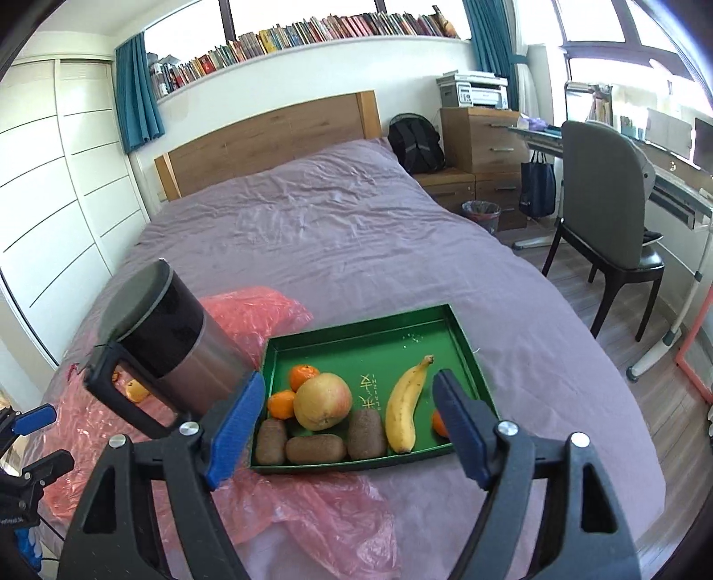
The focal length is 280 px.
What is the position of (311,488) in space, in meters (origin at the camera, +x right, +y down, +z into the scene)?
(-0.040, 0.203, 0.243)

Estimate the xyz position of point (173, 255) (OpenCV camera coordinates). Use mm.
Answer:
(-702, -177, 929)

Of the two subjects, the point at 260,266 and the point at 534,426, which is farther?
the point at 260,266

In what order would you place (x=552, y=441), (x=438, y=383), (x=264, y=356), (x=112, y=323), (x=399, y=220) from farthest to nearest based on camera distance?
(x=399, y=220)
(x=264, y=356)
(x=112, y=323)
(x=438, y=383)
(x=552, y=441)

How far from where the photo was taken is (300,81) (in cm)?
130.1

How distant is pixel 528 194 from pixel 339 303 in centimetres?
140.9

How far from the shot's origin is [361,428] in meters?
0.286

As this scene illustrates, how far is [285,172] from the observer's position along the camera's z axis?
1.288 metres

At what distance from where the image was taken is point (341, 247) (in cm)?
68.4

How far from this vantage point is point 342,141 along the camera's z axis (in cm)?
152.5

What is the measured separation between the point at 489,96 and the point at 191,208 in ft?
6.317

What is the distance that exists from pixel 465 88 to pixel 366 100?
619 mm

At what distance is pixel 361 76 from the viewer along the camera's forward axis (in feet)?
4.308

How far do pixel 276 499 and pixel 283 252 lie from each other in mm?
610

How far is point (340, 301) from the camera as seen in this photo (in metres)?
0.506

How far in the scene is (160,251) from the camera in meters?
1.015

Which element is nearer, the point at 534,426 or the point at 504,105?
the point at 534,426

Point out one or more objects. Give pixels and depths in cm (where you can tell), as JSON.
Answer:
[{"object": "purple cover", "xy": [339, 232], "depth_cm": 75.8}, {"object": "banana", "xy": [404, 405], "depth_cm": 29.3}, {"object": "apple", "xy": [322, 400], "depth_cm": 29.5}, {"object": "green tray", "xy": [357, 335], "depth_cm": 42.9}, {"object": "wooden headboard", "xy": [276, 134], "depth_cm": 145.5}, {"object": "chair", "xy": [611, 223]}]
